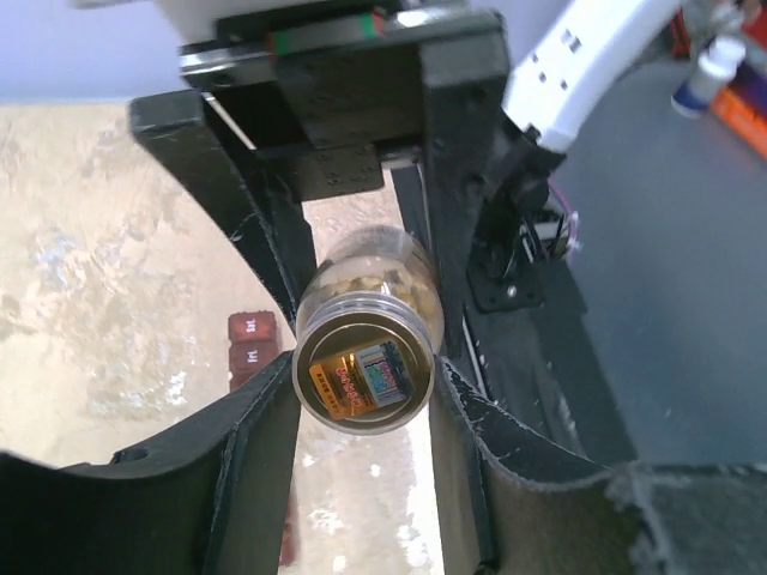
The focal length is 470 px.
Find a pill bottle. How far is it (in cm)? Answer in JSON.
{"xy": [372, 320], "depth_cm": 12.7}
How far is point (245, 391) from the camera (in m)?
0.110
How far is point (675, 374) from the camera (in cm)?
44.2
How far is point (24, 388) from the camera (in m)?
0.374
